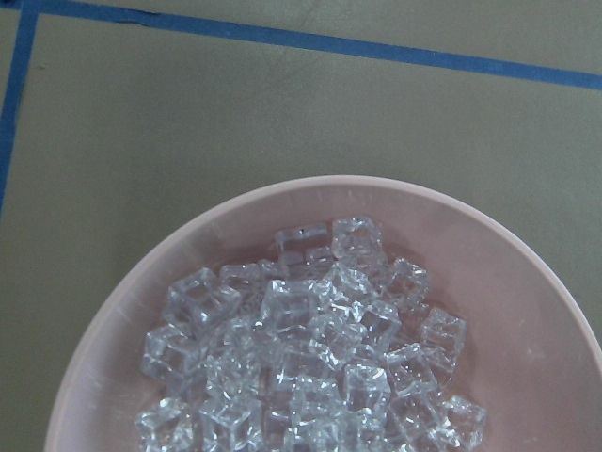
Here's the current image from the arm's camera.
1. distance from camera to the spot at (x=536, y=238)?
Approximately 272 mm.
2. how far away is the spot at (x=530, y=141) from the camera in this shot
Approximately 277 mm.
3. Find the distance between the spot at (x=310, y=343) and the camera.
Approximately 199 mm.
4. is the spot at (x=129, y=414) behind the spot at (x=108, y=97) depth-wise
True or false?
False.
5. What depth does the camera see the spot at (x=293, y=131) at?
Approximately 262 mm.
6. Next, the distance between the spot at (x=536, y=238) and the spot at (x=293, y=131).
Approximately 165 mm.
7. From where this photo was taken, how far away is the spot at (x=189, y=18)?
Approximately 262 mm.
